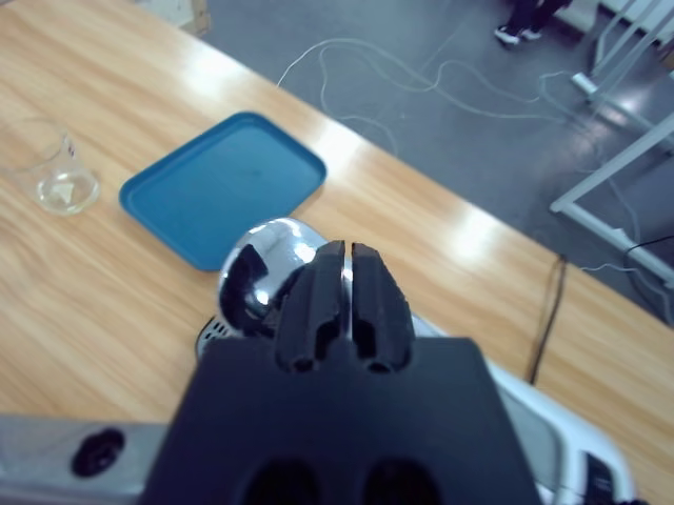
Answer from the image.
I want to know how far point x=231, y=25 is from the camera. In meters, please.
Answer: 1.715 meters
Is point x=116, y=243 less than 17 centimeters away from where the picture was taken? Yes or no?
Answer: no
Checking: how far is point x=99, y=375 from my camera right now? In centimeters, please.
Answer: 30.0 centimeters
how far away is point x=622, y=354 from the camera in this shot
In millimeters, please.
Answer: 432 millimeters
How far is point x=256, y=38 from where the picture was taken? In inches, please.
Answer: 67.3 inches
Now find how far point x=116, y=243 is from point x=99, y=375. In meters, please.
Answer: 0.145 meters
